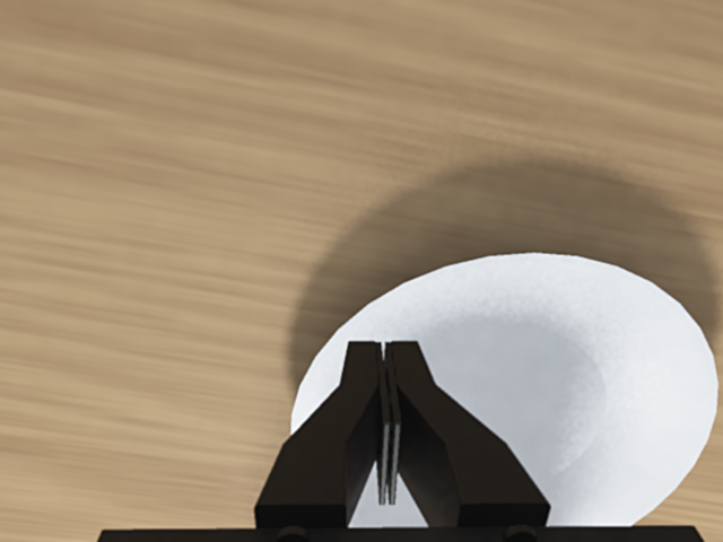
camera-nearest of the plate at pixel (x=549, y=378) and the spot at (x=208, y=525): The plate at pixel (x=549, y=378)
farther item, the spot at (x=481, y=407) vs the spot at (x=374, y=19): The spot at (x=481, y=407)
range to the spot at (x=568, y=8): 153 mm
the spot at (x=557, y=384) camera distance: 212 mm
